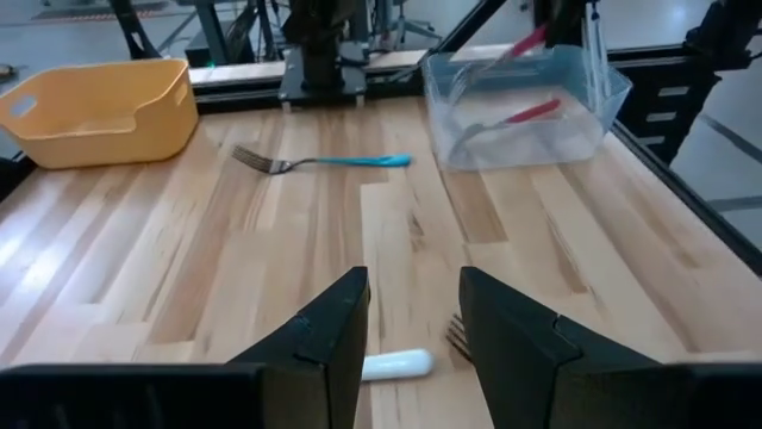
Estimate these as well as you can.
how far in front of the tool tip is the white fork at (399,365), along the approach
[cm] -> 12 cm.
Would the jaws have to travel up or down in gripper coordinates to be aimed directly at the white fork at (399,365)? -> Down.
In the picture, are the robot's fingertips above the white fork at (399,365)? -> Yes.
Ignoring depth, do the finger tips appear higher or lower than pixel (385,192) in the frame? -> Lower.
